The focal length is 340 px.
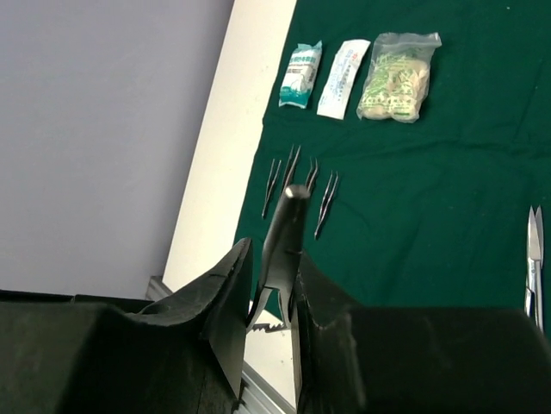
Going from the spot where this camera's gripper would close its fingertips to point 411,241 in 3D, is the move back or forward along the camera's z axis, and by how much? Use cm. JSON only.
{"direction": "forward", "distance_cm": 24.3}

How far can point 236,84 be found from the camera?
2.264 ft

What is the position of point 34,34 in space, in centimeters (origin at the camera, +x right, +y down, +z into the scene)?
(-42.5, -29.1, 57.2)

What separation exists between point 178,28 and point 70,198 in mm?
424

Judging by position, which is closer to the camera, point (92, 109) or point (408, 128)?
point (408, 128)

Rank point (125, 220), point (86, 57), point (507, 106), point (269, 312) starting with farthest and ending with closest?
point (125, 220), point (86, 57), point (269, 312), point (507, 106)

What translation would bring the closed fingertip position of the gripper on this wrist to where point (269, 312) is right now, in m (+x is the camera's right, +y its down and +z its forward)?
(-0.015, 0.152, 0.385)

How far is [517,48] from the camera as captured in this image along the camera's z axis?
0.34 metres

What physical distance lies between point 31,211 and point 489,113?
75.4 cm

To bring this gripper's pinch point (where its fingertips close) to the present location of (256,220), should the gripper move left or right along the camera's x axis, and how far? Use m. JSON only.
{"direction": "left", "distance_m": 0.040}

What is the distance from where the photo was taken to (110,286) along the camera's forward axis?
767 mm

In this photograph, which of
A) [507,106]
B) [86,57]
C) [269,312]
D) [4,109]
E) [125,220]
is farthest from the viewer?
[125,220]

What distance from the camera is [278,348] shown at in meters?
0.51

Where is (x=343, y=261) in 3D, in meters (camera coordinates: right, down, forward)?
(0.082, 0.076, 0.451)

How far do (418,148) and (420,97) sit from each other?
0.06 meters

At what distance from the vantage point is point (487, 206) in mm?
342

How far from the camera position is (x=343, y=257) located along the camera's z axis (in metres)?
0.45

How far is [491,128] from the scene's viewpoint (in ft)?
1.15

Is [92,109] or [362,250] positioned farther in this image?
[92,109]

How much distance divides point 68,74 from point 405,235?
64.4 centimetres

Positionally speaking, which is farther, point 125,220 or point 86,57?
point 125,220

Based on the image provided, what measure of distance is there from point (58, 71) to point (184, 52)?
0.834 ft

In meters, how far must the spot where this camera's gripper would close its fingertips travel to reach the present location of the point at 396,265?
0.29

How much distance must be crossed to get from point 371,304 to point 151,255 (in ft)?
1.91

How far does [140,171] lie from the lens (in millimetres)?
748

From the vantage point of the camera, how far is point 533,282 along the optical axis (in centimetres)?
30.6

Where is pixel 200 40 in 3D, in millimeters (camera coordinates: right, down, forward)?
(-187, -373, 763)
